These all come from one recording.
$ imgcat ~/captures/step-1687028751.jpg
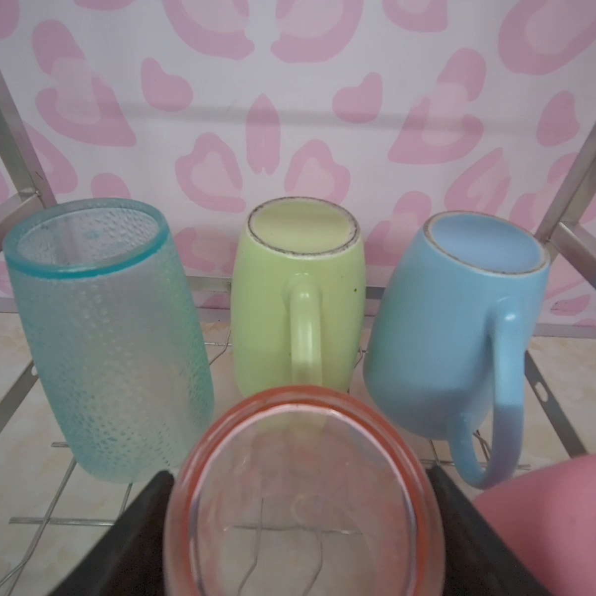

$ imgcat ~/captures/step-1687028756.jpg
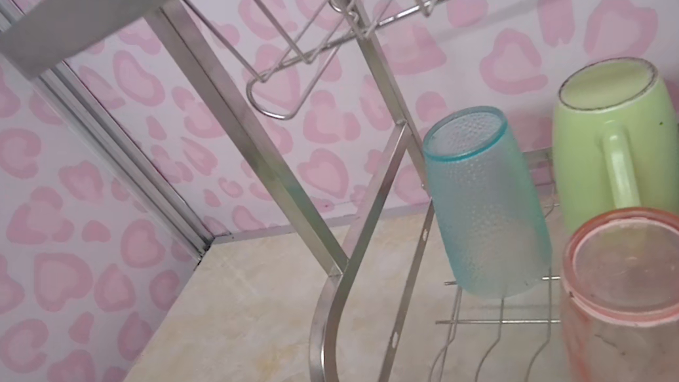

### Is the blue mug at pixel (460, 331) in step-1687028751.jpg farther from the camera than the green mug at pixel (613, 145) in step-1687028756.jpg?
No

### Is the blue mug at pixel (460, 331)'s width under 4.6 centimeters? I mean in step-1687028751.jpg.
No

